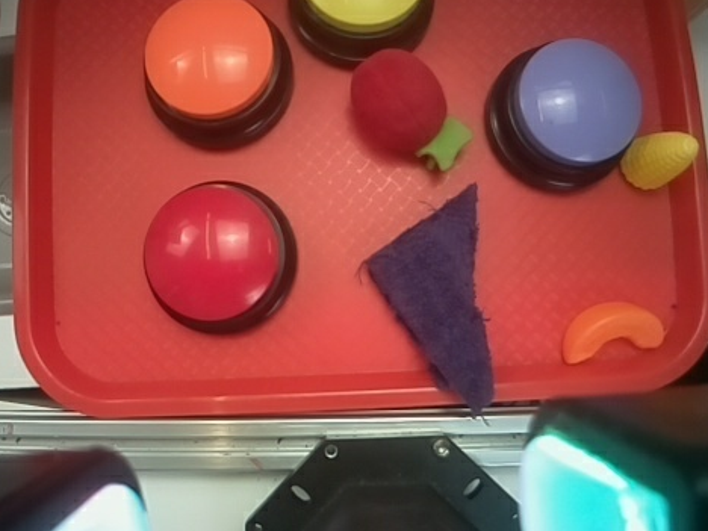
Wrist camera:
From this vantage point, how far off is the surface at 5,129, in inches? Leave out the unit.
11.6

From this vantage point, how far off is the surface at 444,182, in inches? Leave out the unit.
11.8

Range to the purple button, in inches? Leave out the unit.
10.7

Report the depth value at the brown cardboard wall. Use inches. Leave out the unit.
not in frame

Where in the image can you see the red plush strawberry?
398,100

